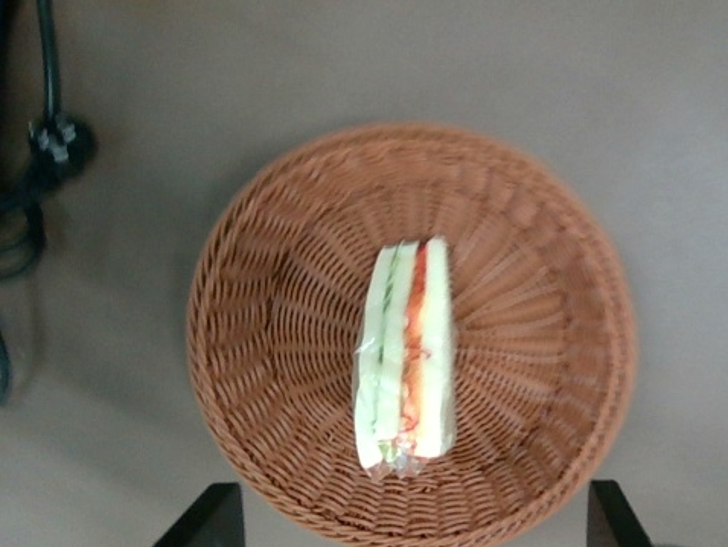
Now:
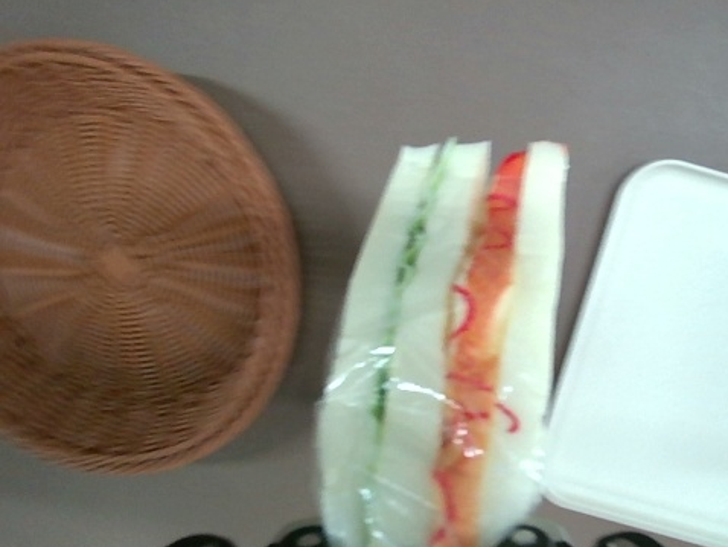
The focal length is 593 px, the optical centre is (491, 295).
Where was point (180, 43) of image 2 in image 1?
[557, 158]
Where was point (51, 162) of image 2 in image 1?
[388, 223]
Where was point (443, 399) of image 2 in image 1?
out of view
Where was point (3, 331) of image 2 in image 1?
[264, 363]
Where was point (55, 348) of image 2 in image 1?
[307, 393]
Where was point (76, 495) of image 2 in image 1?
[249, 531]
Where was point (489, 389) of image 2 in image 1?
out of view
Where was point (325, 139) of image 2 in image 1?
[654, 290]
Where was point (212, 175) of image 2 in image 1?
[542, 290]
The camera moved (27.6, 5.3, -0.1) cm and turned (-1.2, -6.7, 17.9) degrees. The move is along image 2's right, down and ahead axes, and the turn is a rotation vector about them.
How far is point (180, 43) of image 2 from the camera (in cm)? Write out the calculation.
In image 1: (557, 158)
Lens distortion: small
Corrected for the turn = (557, 158) rotated by (1.2, 6.7, -17.9) degrees = (579, 118)
Parallax in x = 579 − 180 = 399 px
Pixels from centre = 579 − 491 = 88 px
Depth = (focal length × move right − pixels from centre × move ahead) / parallax = (593 × 27.6 − 88 × (-0.1)) / 399 = (16366.8 − (-8.8)) / 399 = 16375.6 / 399 = 41.0 cm
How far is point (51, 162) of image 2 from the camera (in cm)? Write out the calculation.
In image 1: (388, 223)
Lens distortion: small
Corrected for the turn = (388, 223) rotated by (1.2, 6.7, -17.9) degrees = (438, 236)
Parallax in x = 438 − 51 = 387 px
Pixels from centre = 438 − 491 = -53 px
Depth = (focal length × move right − pixels from centre × move ahead) / parallax = (593 × 27.6 − (-53) × (-0.1)) / 387 = (16366.8 − 5.3) / 387 = 16361.5 / 387 = 42.3 cm
